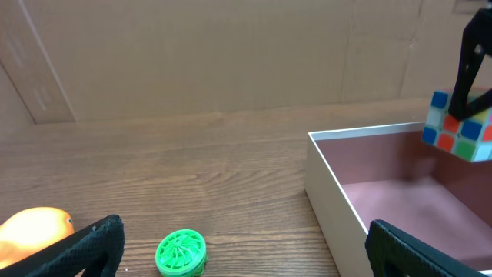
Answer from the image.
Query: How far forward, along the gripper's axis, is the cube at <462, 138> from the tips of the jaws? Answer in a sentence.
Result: The cube at <462, 138> lies ahead of the gripper tips, along the gripper axis, by 0.140 metres.
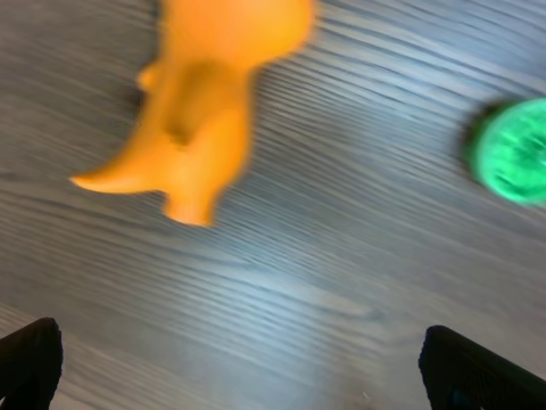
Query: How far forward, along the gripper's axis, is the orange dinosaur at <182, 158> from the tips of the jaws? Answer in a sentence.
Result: The orange dinosaur at <182, 158> lies ahead of the gripper tips, along the gripper axis, by 0.085 metres.
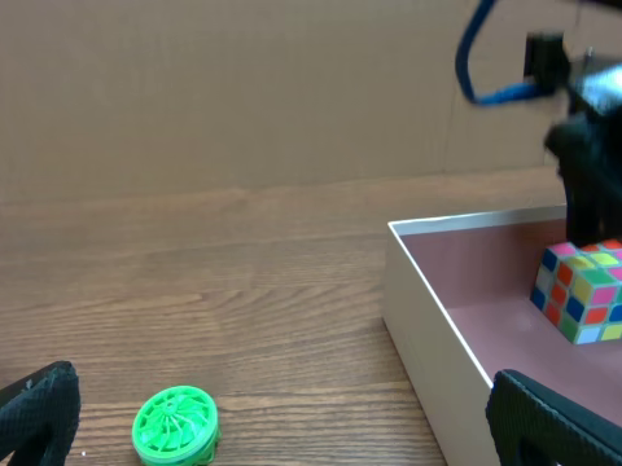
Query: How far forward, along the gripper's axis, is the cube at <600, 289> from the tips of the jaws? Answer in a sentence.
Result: The cube at <600, 289> lies ahead of the gripper tips, along the gripper axis, by 0.170 metres.
